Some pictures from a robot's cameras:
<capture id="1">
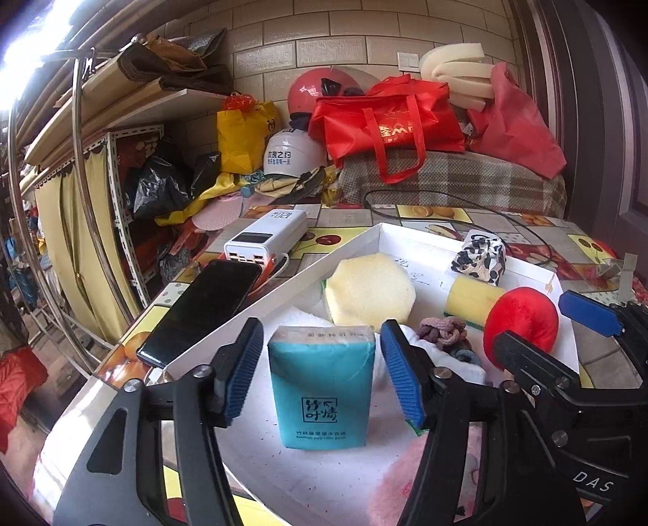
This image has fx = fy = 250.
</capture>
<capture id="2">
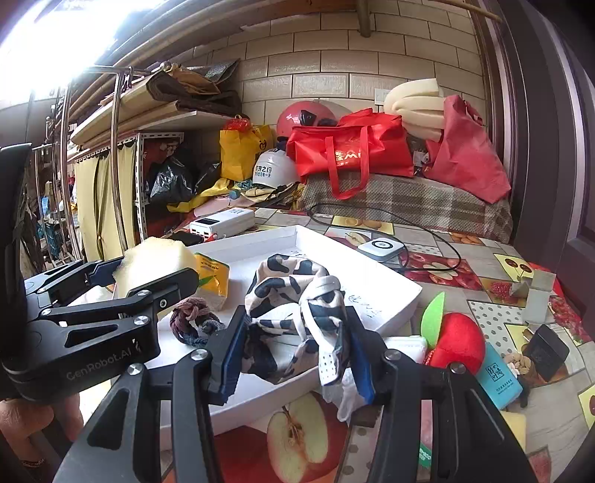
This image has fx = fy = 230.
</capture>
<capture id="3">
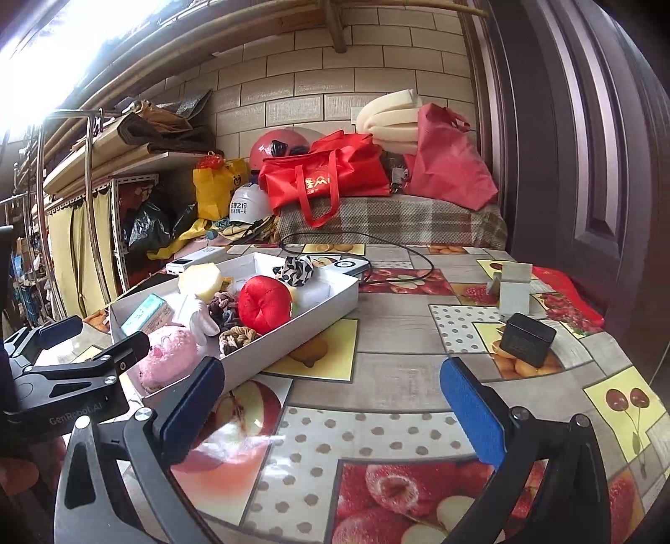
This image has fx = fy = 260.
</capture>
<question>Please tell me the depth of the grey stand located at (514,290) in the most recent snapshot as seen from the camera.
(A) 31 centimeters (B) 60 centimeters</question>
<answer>(A) 31 centimeters</answer>
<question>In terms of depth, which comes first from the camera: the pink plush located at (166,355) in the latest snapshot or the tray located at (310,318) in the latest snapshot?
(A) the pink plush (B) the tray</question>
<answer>(A) the pink plush</answer>
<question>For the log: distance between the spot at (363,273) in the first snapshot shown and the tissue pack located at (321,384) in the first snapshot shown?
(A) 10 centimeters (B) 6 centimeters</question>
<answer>(A) 10 centimeters</answer>
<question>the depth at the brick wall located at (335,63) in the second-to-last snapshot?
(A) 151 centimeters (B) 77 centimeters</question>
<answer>(B) 77 centimeters</answer>
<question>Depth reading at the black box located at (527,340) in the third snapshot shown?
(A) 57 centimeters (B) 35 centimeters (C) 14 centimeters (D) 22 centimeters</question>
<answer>(D) 22 centimeters</answer>
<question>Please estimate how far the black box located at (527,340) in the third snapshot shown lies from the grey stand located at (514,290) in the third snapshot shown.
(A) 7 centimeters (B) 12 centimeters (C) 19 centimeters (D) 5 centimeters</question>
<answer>(B) 12 centimeters</answer>
